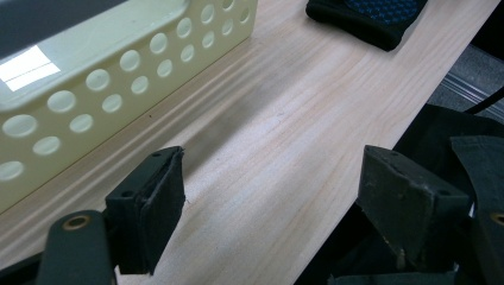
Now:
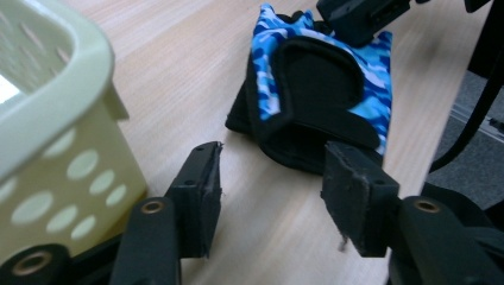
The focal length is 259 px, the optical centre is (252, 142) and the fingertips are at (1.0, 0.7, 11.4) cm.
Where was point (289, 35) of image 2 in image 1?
out of view
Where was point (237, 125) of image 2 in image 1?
[316, 3]
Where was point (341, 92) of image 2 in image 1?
out of view
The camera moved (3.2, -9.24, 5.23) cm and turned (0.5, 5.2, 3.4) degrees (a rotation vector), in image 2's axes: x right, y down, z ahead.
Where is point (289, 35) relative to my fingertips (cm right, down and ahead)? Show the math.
Match in image 1: out of view, so can't triangulate
Depth ~ 14.1 cm
Right of the camera = (x - centre x) * depth / focal length = (289 - 252) * 14.1 / 259 = 2.0 cm
Down from the camera = (y - centre y) * depth / focal length = (35 - 142) * 14.1 / 259 = -5.8 cm
From the fingertips = (right, down, depth) - fingertips = (2.0, -5.8, 14.1) - (1.0, 0.7, 11.4) = (1.0, -6.5, 2.7) cm
Between the fingers? no
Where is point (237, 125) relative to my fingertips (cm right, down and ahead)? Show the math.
Match in image 1: (316, 3)
Lens distortion: small
Without the rotation = (316, 3) rotated by (-0.5, -5.2, -3.4) degrees = (283, 5)
Parallax in y = 5 - 125 = -120 px
Pixels from centre = 5 - 142 = -137 px
Depth = (focal length * move down - pixels from centre * move ahead) / parallax = (259 * (-9.24) - (-137) * 5.23) / (-120) = (-2393.16 - (-716.51)) / (-120) = -1676.65 / (-120) = 14.0 cm
Right of the camera = (x - centre x) * depth / focal length = (237 - 252) * 14.0 / 259 = -0.8 cm
Down from the camera = (y - centre y) * depth / focal length = (125 - 142) * 14.0 / 259 = -0.9 cm
From the fingertips = (right, down, depth) - fingertips = (-0.8, -0.9, 14.0) - (1.0, 0.7, 11.4) = (-1.8, -1.6, 2.6) cm
Between the fingers? no
